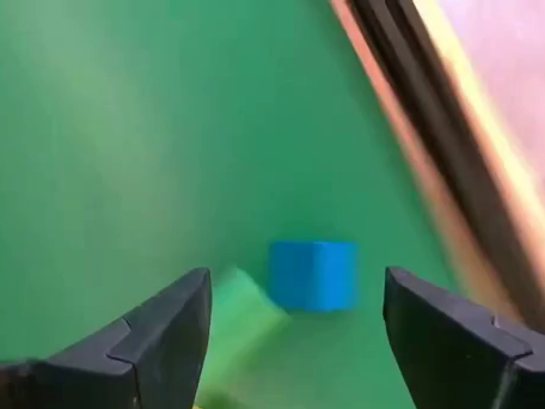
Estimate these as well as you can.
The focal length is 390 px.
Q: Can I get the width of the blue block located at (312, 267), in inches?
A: Approx. 1.2 in.
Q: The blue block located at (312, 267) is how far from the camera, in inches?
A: Approx. 6.7 in.
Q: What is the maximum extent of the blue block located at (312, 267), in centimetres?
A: Approx. 4.2 cm.
